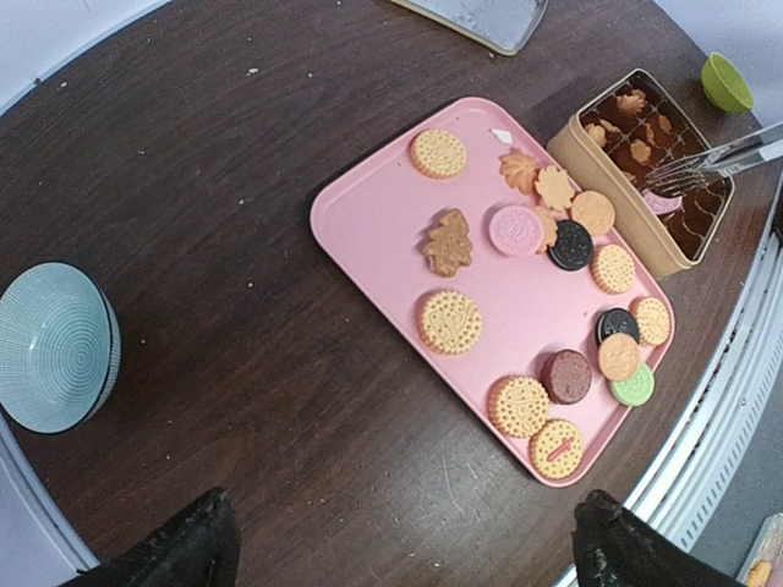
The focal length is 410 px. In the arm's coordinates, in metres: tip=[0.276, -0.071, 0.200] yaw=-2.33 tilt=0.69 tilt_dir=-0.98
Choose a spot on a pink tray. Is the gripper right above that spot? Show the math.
Pink tray: pixel (373, 219)
Going straight down, the gripper lands at: (356, 446)
Error right in the image: about 0.009 m
Error up in the image: about 0.170 m
Image right, in the arm's axes = (cos(yaw), sin(yaw)) = (cos(-2.33), sin(-2.33)) = (-0.688, -0.725)
Image up, in the arm's axes = (-sin(yaw), cos(yaw)) = (0.725, -0.688)
Move = error right * image right + error up * image up = 0.009 * (-0.688, -0.725) + 0.170 * (0.725, -0.688) = (0.117, -0.123) m
Goal = tip + move = (0.276, -0.071) + (0.117, -0.123) = (0.393, -0.194) m
Length of the move = sqrt(0.117^2 + (-0.123)^2) = 0.170 m
Lined up (within 0.02 m)? 0.170 >= 0.02, so no
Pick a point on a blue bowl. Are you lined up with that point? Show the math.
Blue bowl: pixel (58, 321)
Going straight down, the gripper lands at: (356, 446)
Error right in the image: about -0.221 m
Error up in the image: about 0.070 m
Image right, in the arm's axes = (cos(yaw), sin(yaw)) = (cos(-2.33), sin(-2.33)) = (-0.688, -0.725)
Image up, in the arm's axes = (-sin(yaw), cos(yaw)) = (0.725, -0.688)
Move = error right * image right + error up * image up = -0.221 * (-0.688, -0.725) + 0.070 * (0.725, -0.688) = (0.203, 0.112) m
Goal = tip + move = (0.276, -0.071) + (0.203, 0.112) = (0.479, 0.041) m
Length of the move = sqrt(0.203^2 + 0.112^2) = 0.232 m
Lined up (within 0.02 m)? 0.232 >= 0.02, so no
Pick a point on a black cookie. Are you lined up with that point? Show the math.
Black cookie: pixel (571, 251)
Going straight down, the gripper lands at: (356, 446)
Error right in the image: about 0.180 m
Error up in the image: about 0.157 m
Image right, in the arm's axes = (cos(yaw), sin(yaw)) = (cos(-2.33), sin(-2.33)) = (-0.688, -0.725)
Image up, in the arm's axes = (-sin(yaw), cos(yaw)) = (0.725, -0.688)
Move = error right * image right + error up * image up = 0.180 * (-0.688, -0.725) + 0.157 * (0.725, -0.688) = (-0.010, -0.239) m
Goal = tip + move = (0.276, -0.071) + (-0.010, -0.239) = (0.266, -0.310) m
Length of the move = sqrt((-0.010)^2 + (-0.239)^2) = 0.239 m
Lined up (within 0.02 m)? 0.239 >= 0.02, so no
